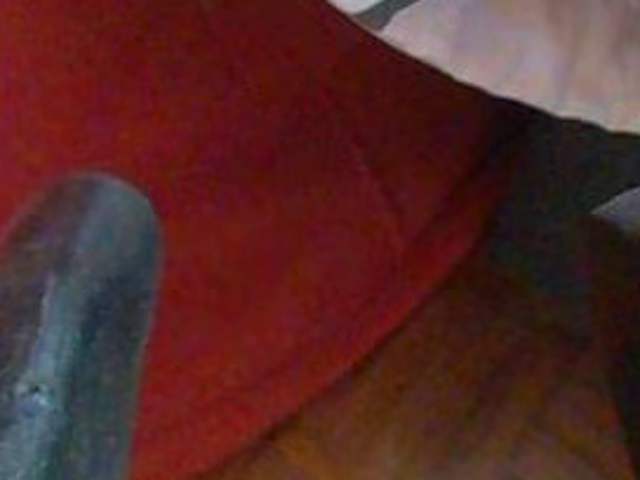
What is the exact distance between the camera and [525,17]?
267mm

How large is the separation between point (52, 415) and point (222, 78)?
0.284 meters

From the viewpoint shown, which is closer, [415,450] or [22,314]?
[22,314]

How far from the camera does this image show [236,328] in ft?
1.460

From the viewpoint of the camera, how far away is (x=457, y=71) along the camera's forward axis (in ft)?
0.871

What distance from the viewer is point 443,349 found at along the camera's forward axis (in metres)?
0.581

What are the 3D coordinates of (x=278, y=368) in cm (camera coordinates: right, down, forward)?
(-2.3, 6.7, 49.7)

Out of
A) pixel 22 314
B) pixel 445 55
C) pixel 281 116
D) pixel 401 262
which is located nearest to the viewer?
pixel 22 314

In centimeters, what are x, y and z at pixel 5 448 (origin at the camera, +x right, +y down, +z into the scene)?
(-2.0, 1.3, 6.1)

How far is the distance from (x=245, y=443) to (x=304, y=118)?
0.687 ft

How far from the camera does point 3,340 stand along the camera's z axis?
6.8 cm

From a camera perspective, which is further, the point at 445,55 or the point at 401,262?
the point at 401,262

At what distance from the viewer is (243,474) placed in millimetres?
563

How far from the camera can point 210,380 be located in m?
0.459

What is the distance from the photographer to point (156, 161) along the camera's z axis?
0.333 metres

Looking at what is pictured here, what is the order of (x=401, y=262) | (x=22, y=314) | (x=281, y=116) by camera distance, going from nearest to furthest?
(x=22, y=314)
(x=281, y=116)
(x=401, y=262)

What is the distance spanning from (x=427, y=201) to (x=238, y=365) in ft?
0.472

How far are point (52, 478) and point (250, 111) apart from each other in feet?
1.017

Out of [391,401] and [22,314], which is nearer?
[22,314]

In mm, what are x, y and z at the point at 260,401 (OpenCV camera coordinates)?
(-33, 85, 507)

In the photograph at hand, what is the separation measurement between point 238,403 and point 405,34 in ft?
0.950

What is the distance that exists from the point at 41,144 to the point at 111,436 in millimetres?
218

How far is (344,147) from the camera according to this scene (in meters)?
0.438
